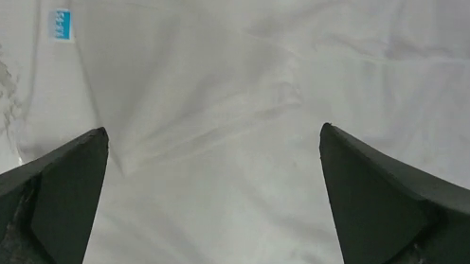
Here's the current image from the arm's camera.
Question: Give the horizontal offset in the image from the fingertips to the white cloth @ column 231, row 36.
Answer: 0.015 m to the right

Question: How far does the hand need to go straight ahead to be even with the white cloth?
A: 0.154 m
B: 0.242 m
C: 0.379 m
D: 0.099 m
Answer: A

